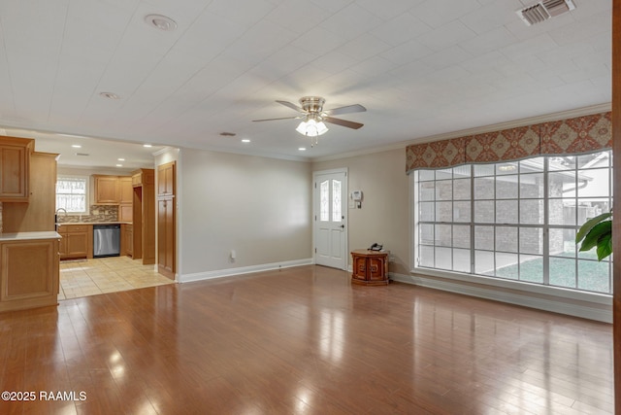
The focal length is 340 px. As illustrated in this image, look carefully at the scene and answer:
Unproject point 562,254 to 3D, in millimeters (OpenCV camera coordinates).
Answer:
(3221, 596, 4316)

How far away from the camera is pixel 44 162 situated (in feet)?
19.7

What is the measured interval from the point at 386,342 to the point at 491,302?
225 centimetres

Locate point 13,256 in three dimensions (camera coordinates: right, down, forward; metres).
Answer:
(-3.78, 0.62, 4.29)

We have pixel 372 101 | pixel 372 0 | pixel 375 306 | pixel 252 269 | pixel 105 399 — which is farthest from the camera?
pixel 252 269

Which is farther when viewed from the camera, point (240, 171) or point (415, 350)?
point (240, 171)

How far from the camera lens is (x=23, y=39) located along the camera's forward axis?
7.59 feet

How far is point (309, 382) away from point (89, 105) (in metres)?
3.69

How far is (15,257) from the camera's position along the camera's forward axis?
4297 millimetres

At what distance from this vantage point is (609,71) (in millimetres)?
2924

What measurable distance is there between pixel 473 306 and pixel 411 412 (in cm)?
279

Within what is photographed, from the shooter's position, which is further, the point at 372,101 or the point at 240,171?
the point at 240,171

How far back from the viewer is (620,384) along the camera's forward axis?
97cm

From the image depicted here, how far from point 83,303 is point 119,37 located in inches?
152

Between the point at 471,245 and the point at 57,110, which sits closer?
the point at 57,110

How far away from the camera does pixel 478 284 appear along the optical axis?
16.4ft

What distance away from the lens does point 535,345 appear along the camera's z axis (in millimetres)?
3248

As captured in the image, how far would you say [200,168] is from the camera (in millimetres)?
6180

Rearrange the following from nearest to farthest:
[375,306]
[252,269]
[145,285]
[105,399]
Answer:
[105,399], [375,306], [145,285], [252,269]

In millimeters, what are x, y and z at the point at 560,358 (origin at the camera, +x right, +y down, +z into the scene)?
(2207, 1328, 2980)

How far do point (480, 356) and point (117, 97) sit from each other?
14.2 feet

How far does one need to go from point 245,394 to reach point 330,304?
2325mm

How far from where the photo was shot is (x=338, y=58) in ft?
8.70
